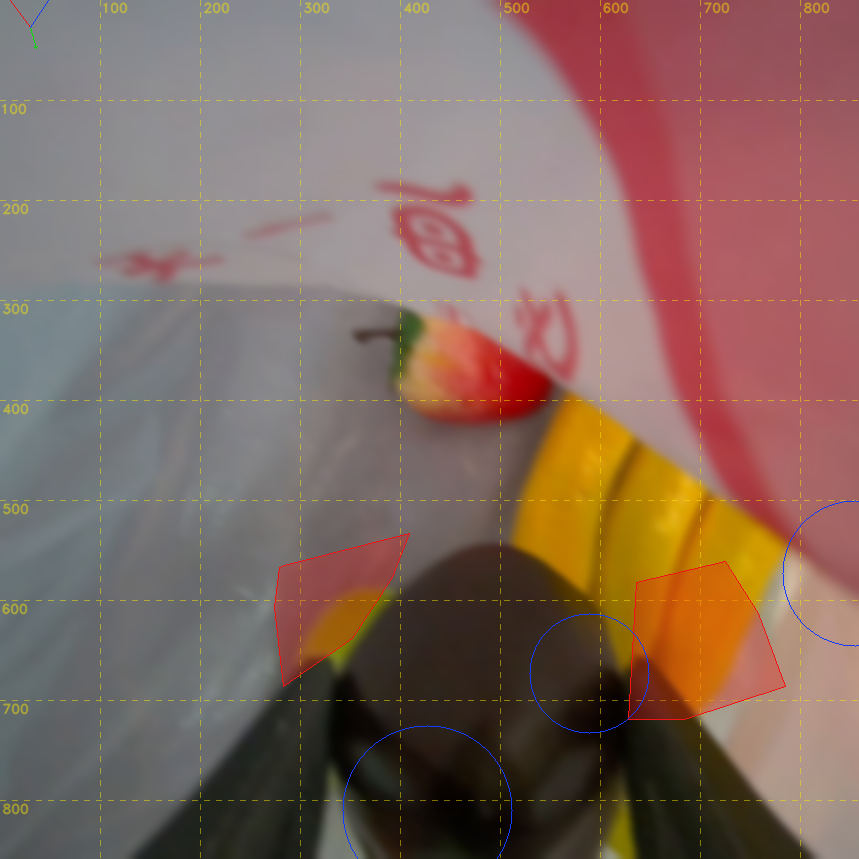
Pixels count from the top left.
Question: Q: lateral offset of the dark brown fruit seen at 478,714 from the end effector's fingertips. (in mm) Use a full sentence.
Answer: Seen from the wrist camera, the dark brown fruit seen at 478,714 is offset from the fingertips by 1 mm right.

